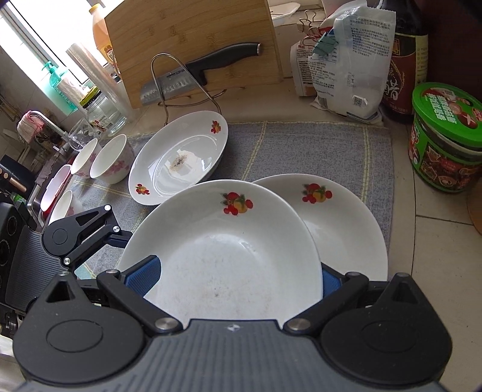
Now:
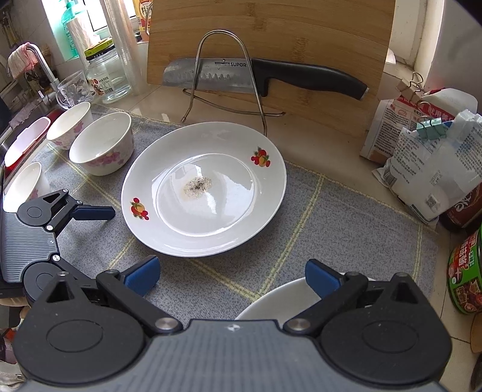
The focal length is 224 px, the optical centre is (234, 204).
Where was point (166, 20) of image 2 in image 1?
[127, 60]
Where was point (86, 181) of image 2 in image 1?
[108, 191]
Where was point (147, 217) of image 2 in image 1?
[148, 193]
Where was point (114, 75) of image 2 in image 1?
[109, 113]
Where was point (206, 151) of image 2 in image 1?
[181, 138]
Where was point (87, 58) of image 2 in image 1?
[84, 106]
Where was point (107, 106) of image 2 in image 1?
[112, 137]
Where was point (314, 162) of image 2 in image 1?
[260, 115]
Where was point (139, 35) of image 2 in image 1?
[117, 76]
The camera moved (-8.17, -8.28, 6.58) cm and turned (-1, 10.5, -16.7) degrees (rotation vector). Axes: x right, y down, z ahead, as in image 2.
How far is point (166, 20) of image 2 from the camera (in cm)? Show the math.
In image 1: (127, 60)
Lens distortion: too large to triangulate
Estimated depth ≈ 24.8 cm
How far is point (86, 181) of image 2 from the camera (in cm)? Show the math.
In image 1: (108, 191)
Lens distortion: too large to triangulate
Estimated depth ≈ 29.1 cm
